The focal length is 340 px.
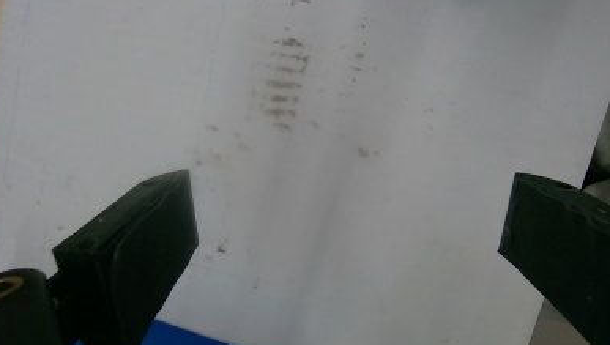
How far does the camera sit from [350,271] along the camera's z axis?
0.274m

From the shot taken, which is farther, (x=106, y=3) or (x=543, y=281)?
(x=106, y=3)

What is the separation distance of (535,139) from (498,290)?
118 mm

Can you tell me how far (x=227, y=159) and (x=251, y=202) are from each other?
40 millimetres

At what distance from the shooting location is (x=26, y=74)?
30.7 cm

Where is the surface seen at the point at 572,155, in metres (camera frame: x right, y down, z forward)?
(0.196, -0.013, 0.244)

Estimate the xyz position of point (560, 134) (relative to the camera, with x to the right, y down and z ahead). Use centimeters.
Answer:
(18.7, -2.8, 24.4)

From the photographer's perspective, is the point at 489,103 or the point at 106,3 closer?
the point at 489,103

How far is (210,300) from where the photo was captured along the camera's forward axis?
29.4 centimetres

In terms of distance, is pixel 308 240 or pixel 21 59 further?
pixel 21 59

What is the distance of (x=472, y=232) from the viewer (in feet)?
0.845

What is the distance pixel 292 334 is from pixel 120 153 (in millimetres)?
214

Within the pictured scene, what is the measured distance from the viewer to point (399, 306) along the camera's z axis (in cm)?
26.9

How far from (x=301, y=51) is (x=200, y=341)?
0.256 m

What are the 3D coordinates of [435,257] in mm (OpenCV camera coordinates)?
(102, 66, 263)

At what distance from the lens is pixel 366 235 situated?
0.270 meters

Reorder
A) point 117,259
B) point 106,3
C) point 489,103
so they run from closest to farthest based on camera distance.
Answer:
point 117,259
point 489,103
point 106,3

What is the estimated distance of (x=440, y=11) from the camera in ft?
0.826

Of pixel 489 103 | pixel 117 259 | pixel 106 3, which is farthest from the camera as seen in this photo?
pixel 106 3

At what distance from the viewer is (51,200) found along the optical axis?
31.1 cm

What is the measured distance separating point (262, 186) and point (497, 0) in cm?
22.6

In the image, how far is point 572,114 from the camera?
0.795 ft
